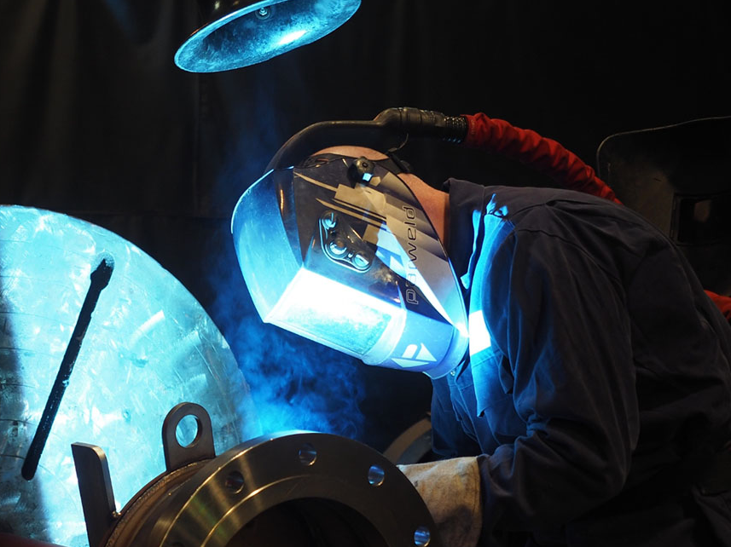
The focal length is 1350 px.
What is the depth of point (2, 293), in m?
1.560
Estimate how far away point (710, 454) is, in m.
1.744
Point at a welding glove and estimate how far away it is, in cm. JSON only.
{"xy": [451, 500], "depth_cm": 162.1}
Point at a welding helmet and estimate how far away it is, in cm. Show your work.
Position in the image: (350, 262)
Opposite edges: (253, 184), (463, 354)
Apparent span = √((463 - 253)² + (354 - 184)²) = 270 px
Real span ≈ 36.9 cm
Distance = focal length × real span / apparent span = 1350 × 36.9 / 270 = 184.5 cm
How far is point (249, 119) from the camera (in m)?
2.685
